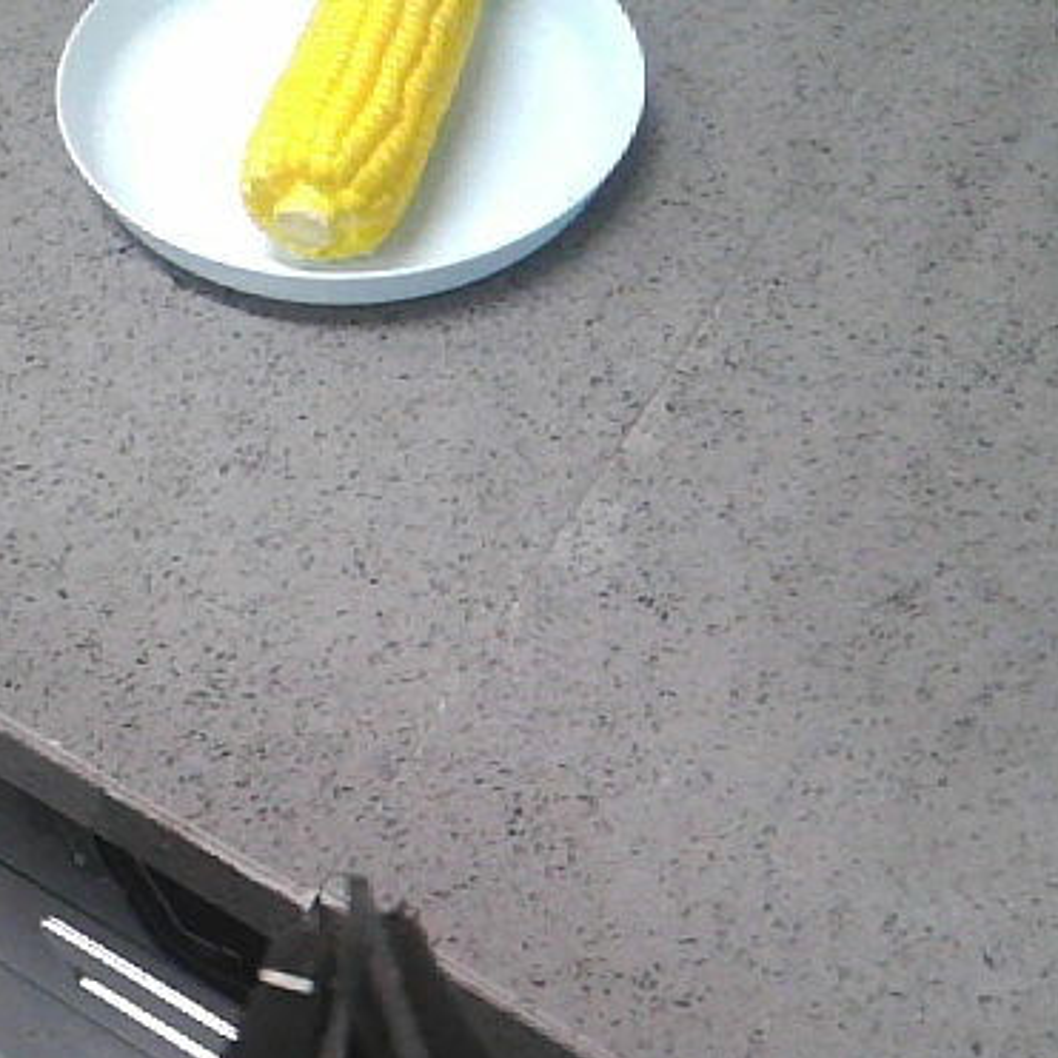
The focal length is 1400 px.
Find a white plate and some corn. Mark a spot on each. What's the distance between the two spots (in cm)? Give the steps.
White plate: pixel (551, 129), depth ≈ 44.8 cm
Corn: pixel (363, 118), depth ≈ 38.9 cm
Difference across the image ≈ 6.4 cm
Depth difference = 44.8 - 38.9 = 5.9 cm
Total distance = √(difference across the image² + depth difference²) = √(6.4² + 5.9²) = 8.7 cm
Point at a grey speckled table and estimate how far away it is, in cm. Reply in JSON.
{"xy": [794, 657], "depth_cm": 34.9}
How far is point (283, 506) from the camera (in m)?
0.379
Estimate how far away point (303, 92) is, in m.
0.396
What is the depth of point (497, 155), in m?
0.446
